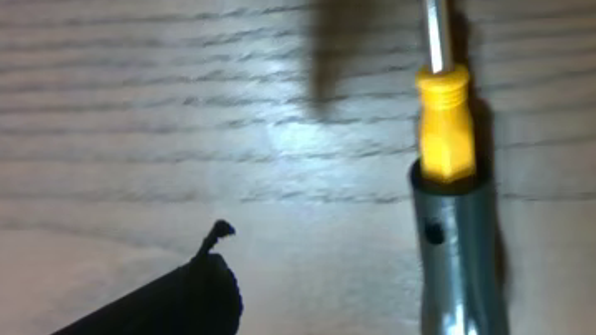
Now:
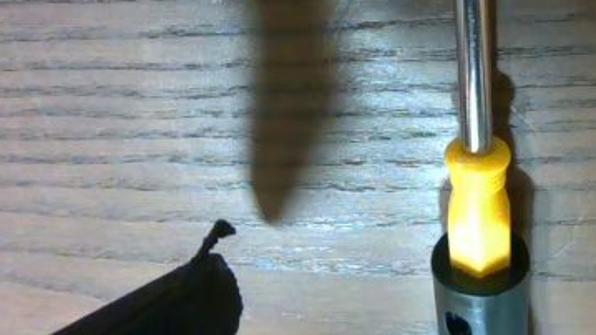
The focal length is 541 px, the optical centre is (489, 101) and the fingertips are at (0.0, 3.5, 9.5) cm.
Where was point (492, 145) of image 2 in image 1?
[452, 66]
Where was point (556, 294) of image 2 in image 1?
[521, 214]
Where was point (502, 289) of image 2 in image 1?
[468, 190]
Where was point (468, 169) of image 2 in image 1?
[433, 85]
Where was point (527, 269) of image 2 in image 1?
[491, 186]
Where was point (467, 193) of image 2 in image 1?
[434, 106]
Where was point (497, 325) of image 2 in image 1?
[466, 226]
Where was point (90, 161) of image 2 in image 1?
[115, 108]
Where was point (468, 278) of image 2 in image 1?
[439, 183]
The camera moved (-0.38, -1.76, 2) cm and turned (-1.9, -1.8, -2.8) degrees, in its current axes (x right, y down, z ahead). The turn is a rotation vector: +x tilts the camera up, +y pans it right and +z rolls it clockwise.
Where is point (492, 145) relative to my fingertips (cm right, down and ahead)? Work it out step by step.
Match in image 1: (452, 66)
Lens distortion: small
Corrected for the turn = (452, 66) rotated by (1.9, 1.8, 2.8) degrees = (471, 47)
Disparity in y = 47 − 145 = -98 px
Pixels from centre = 47 − 101 = -54 px
Depth = (focal length × move down − pixels from centre × move ahead) ÷ disparity = (541 × (-1.76) − (-54) × 2) ÷ (-98) = (-952.16 − (-108)) ÷ (-98) = -844.16 ÷ (-98) = 8.6 cm
Right of the camera = (x − centre x) × depth ÷ focal length = (492 − 489) × 8.6 ÷ 541 = 0.0 cm
Down from the camera = (y − centre y) × depth ÷ focal length = (145 − 101) × 8.6 ÷ 541 = 0.7 cm
Offset = (right, down, depth) − fingertips = (0.0, 0.7, 8.6) − (0.0, 3.5, 9.5) = (0.0, -2.8, -0.9) cm
Between the fingers? no
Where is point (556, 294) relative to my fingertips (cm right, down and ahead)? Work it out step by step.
Match in image 1: (521, 214)
Lens distortion: small
Corrected for the turn = (521, 214) rotated by (1.9, 1.8, 2.8) degrees = (533, 197)
Disparity in y = 197 − 294 = -97 px
Pixels from centre = 197 − 101 = 96 px
Depth = (focal length × move down − pixels from centre × move ahead) ÷ disparity = (541 × (-1.76) − 96 × 2) ÷ (-97) = (-952.16 − 192) ÷ (-97) = -1144.16 ÷ (-97) = 11.8 cm
Right of the camera = (x − centre x) × depth ÷ focal length = (556 − 489) × 11.8 ÷ 541 = 1.5 cm
Down from the camera = (y − centre y) × depth ÷ focal length = (294 − 101) × 11.8 ÷ 541 = 4.2 cm
Offset = (right, down, depth) − fingertips = (1.5, 4.2, 11.8) − (0.0, 3.5, 9.5) = (1.5, 0.7, 2.3) cm
Between the fingers? no
